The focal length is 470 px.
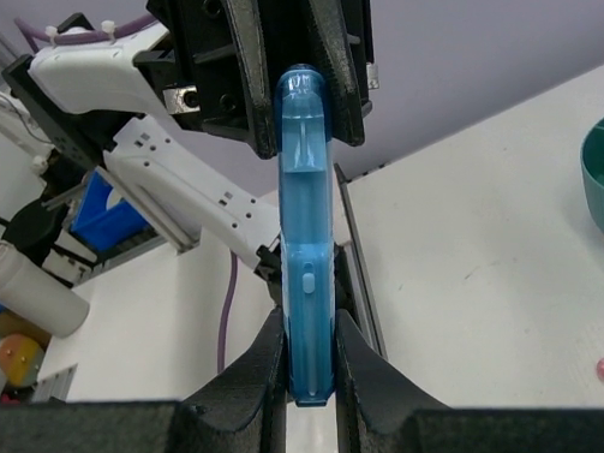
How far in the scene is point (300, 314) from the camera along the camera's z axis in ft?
0.373

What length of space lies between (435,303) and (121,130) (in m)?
0.387

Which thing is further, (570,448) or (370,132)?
(370,132)

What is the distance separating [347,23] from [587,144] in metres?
0.411

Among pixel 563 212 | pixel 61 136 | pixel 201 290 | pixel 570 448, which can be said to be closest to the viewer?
pixel 570 448

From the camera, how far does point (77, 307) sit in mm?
855

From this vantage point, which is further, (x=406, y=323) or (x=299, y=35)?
(x=406, y=323)

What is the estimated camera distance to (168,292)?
2.611ft

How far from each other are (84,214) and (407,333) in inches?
33.93

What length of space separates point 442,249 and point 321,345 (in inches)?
19.58

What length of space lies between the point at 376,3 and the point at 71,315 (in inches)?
28.10

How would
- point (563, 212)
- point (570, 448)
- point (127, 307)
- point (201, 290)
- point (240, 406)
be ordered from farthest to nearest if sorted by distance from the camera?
1. point (127, 307)
2. point (201, 290)
3. point (563, 212)
4. point (240, 406)
5. point (570, 448)

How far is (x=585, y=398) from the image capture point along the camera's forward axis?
39.5cm

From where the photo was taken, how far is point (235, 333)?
2.140 feet

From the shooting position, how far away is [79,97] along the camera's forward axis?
42.0 cm

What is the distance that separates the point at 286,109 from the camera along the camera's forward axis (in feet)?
0.335

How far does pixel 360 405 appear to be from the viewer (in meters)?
0.072

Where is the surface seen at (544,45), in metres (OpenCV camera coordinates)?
(0.355, -0.266, 0.688)

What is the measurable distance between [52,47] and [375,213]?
441mm

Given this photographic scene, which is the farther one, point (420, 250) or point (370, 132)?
point (370, 132)

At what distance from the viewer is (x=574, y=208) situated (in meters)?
0.528

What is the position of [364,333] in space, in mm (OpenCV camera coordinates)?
(72, 123, 537)

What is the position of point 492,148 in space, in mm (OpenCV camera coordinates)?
(268, -109, 657)
